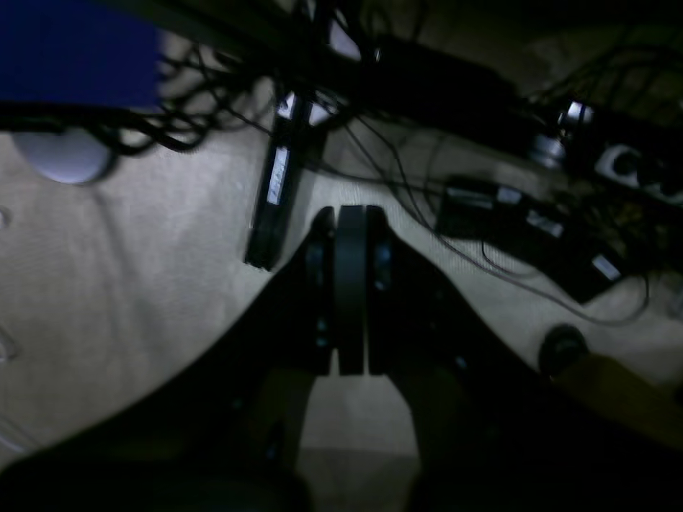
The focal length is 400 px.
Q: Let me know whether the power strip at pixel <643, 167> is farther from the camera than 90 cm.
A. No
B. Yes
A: A
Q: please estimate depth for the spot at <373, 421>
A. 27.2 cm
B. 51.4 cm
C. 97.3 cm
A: C
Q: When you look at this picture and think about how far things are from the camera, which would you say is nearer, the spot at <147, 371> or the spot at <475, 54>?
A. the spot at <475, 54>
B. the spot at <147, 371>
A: A
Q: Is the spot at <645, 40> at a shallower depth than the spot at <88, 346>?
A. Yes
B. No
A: A
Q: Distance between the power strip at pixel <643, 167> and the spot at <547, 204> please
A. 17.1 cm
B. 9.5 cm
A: A
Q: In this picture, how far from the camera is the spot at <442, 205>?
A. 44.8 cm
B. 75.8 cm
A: B
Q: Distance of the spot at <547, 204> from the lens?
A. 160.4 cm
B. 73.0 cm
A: B
